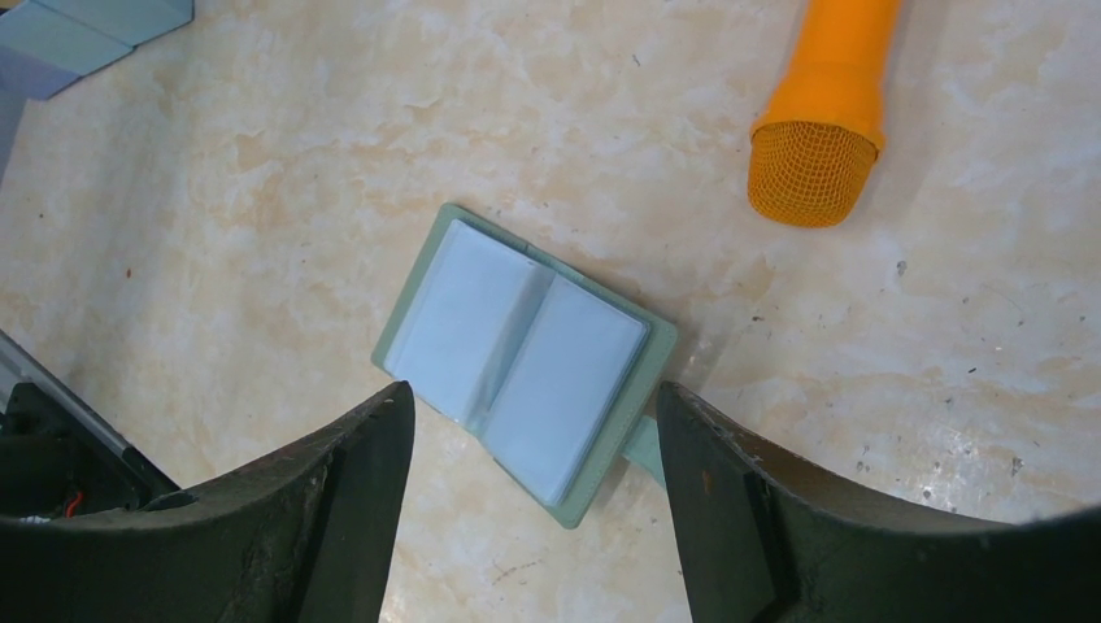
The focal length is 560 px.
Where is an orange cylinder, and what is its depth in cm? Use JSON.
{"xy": [819, 142], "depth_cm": 20.4}
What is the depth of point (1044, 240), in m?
0.210
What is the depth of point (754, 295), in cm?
25.1
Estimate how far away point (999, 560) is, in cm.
4.2
